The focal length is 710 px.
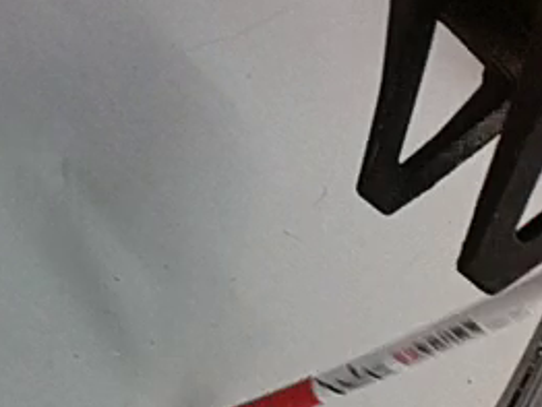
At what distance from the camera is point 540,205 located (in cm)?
46.3

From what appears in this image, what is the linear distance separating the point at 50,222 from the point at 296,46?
0.624 feet

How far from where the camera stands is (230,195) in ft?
1.094

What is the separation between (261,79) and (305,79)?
0.097ft

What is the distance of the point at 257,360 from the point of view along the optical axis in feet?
0.994

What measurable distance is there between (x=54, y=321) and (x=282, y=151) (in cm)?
15.1

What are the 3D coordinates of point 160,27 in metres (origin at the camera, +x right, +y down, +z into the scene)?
(-0.056, -0.093, 0.360)

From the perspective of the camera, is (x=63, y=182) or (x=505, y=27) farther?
(x=63, y=182)

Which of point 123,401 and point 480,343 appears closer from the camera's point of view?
point 123,401

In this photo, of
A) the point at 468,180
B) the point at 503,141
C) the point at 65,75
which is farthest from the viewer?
the point at 468,180

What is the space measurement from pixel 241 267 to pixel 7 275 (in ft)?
0.347

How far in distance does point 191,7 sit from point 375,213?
149 mm

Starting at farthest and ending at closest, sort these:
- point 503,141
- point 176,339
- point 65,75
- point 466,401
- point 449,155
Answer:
point 466,401
point 65,75
point 176,339
point 449,155
point 503,141

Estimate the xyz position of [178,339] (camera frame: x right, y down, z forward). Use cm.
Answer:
(-3.8, 5.7, 28.8)

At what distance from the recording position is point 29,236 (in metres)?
0.275

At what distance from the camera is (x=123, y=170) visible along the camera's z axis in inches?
12.22

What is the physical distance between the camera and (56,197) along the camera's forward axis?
0.945ft

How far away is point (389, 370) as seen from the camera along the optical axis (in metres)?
0.228

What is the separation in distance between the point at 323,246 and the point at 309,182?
0.035 m

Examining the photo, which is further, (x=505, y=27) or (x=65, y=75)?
(x=65, y=75)

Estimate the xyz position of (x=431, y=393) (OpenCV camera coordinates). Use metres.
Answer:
(0.084, 0.094, 0.345)

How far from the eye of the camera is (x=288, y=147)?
0.366 meters

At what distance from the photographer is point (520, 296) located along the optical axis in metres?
0.196
